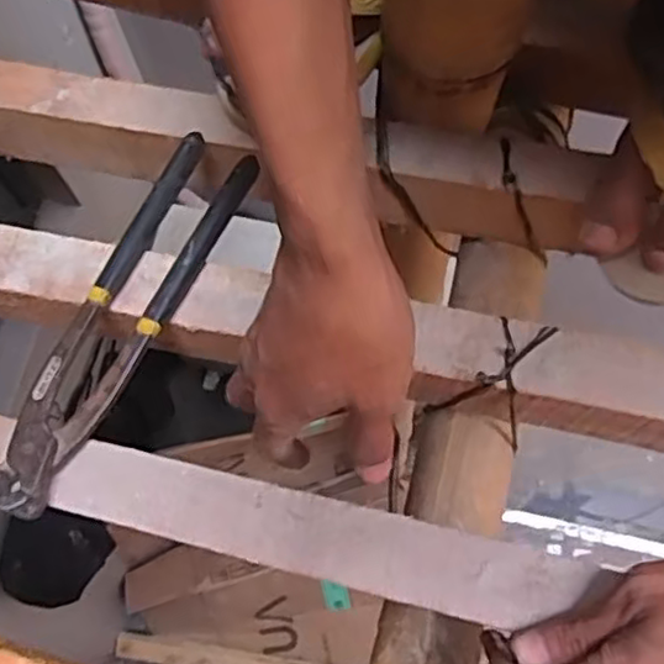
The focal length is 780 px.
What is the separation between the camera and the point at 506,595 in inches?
13.73

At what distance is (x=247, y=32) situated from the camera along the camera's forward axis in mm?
241

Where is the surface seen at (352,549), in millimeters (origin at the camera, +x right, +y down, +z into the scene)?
(9, 97, 355)

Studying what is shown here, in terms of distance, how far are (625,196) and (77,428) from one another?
0.30m

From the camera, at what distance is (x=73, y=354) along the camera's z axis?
1.244 feet

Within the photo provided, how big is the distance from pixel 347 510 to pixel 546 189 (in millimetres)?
205

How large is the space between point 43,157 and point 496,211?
29.9cm

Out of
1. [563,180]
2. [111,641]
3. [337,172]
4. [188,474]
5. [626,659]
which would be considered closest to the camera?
[337,172]

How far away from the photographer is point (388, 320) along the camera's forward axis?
291mm

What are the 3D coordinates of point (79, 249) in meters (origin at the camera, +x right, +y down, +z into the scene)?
(-0.137, -0.045, 0.416)

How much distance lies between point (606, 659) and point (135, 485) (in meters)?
0.21

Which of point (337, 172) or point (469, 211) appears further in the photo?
point (469, 211)

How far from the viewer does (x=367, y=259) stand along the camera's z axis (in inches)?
11.02

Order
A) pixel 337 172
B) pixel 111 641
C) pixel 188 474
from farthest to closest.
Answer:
pixel 111 641 → pixel 188 474 → pixel 337 172

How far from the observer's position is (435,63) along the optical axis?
38.9cm

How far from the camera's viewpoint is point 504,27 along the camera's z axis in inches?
14.53

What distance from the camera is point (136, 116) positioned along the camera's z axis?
456 mm

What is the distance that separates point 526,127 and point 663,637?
330 millimetres

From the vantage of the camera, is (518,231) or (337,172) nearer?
(337,172)

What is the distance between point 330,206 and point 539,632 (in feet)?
0.65

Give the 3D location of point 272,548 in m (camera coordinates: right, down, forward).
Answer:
(-0.028, 0.098, 0.361)

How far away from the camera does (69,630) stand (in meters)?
2.04
